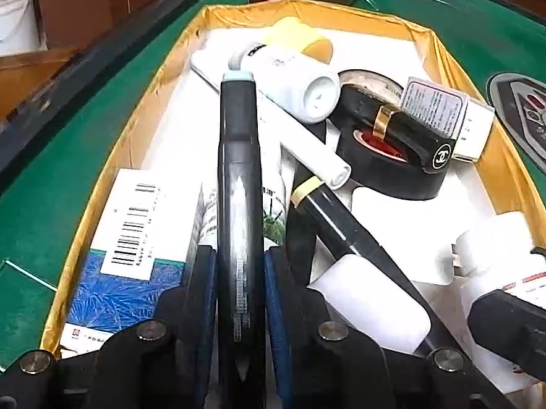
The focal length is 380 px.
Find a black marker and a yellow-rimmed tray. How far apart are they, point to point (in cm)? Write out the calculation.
Black marker: pixel (238, 164), depth ~ 12.1 cm
Yellow-rimmed tray: pixel (94, 201), depth ~ 12.8 cm
Gap in the image plane ~ 5.3 cm
Depth gap = 12.8 - 12.1 = 0.7 cm
Total distance = sqrt(gap in the image plane**2 + depth gap**2) = sqrt(5.3**2 + 0.7**2) = 5.3 cm
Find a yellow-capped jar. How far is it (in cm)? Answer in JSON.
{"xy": [297, 37], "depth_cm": 23.1}
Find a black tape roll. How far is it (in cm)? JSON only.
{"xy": [391, 174], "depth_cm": 15.8}
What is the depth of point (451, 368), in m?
0.061
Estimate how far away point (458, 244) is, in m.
0.109
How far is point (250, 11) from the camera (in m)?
0.266
